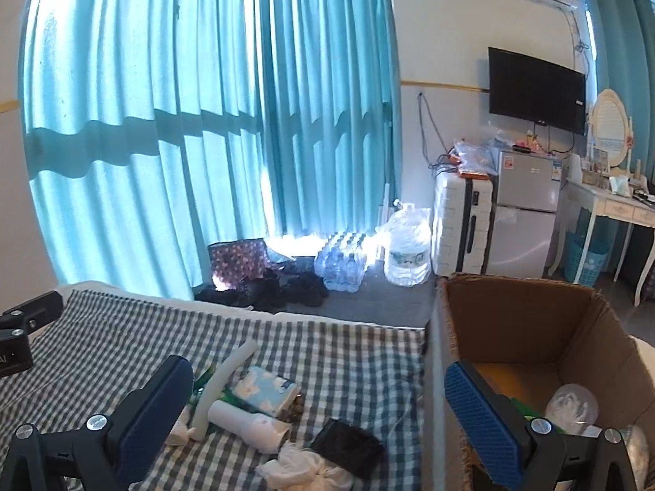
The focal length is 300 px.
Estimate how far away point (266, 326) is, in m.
0.485
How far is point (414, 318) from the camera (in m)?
1.439
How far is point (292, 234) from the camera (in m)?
2.251
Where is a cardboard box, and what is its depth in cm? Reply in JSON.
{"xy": [542, 315], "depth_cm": 30.3}
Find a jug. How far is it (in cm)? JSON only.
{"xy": [407, 247], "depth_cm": 159.3}
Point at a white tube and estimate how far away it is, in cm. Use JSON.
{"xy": [214, 387], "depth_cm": 36.1}
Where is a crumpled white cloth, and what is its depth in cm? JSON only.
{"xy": [306, 475], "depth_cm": 23.9}
